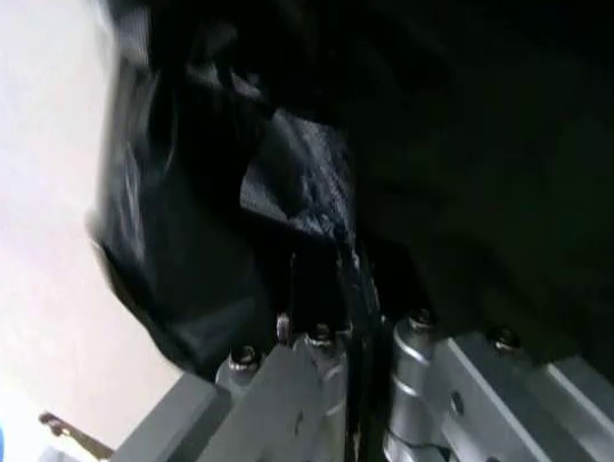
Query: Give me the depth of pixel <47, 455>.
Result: The distance between the lens and pixel <47, 455> is 987 mm.
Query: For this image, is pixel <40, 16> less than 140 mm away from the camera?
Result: no
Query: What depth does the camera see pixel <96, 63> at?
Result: Pixel <96, 63> has a depth from the camera of 229 mm.
